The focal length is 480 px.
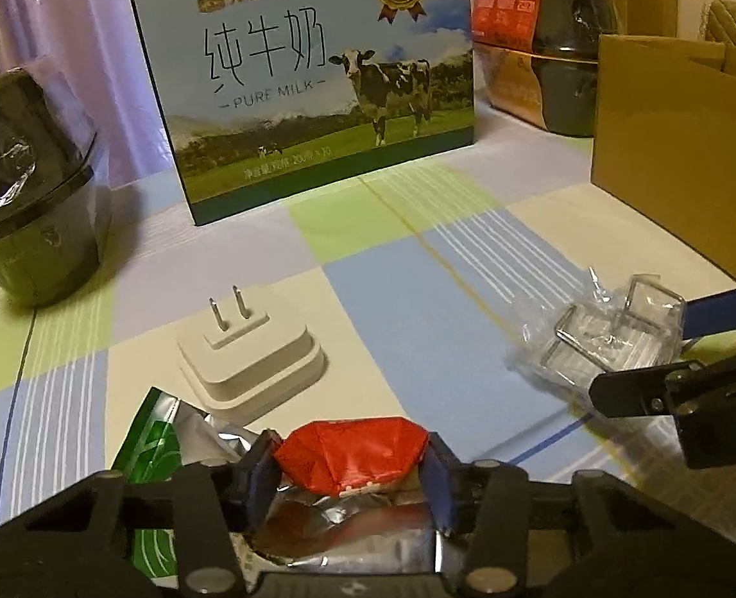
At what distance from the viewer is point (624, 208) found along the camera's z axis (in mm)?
335

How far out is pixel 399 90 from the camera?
378 millimetres

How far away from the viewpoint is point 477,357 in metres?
0.233

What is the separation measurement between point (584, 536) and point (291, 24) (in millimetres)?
355

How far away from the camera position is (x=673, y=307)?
0.641ft

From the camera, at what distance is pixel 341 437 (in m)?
0.135

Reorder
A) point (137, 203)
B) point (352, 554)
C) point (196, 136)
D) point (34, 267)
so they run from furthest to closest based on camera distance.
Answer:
1. point (137, 203)
2. point (196, 136)
3. point (34, 267)
4. point (352, 554)

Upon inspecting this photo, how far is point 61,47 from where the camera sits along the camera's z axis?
2.962 feet

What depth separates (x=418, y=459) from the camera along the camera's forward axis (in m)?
0.131

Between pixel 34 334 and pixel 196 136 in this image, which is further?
pixel 196 136

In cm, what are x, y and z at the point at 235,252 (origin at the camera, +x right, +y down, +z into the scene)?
(-9.4, -3.4, 33.2)

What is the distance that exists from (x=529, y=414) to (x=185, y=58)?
1.024ft

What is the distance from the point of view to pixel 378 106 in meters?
0.379

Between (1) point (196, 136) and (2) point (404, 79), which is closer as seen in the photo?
(1) point (196, 136)

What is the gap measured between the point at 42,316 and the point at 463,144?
0.395 m

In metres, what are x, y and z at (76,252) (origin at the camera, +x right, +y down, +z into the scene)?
(-0.214, -0.037, 0.305)

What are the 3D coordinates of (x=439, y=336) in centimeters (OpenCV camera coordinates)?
(3.7, 1.9, 24.7)

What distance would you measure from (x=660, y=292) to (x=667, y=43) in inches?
10.23

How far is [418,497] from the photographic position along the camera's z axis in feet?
0.408

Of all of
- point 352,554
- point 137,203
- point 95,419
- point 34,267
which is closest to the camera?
point 352,554

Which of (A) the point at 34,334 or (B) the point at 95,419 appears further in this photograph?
(A) the point at 34,334

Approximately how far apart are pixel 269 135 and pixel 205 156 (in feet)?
0.170

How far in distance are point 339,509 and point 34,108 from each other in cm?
31.0
